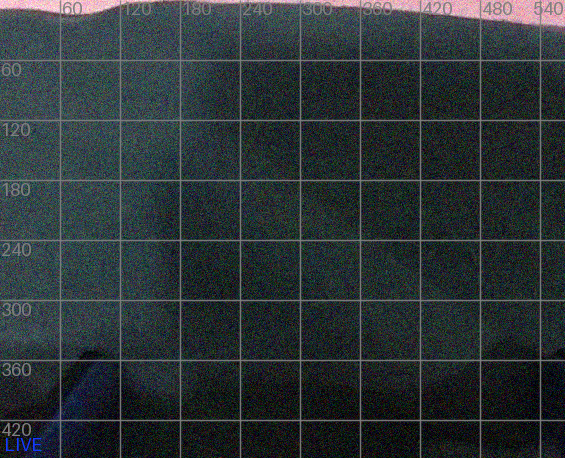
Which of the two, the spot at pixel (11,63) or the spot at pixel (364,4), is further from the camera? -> The spot at pixel (364,4).
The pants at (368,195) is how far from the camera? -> Somewhere near 0.110 meters.
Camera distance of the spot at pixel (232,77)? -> That's 0.115 meters.
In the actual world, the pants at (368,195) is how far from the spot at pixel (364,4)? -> It comes to 0.069 meters.
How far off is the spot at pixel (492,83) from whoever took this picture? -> Its depth is about 0.115 meters.
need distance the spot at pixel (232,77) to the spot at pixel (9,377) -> I get 0.085 meters.
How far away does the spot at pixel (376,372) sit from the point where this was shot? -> 0.102 meters or so.
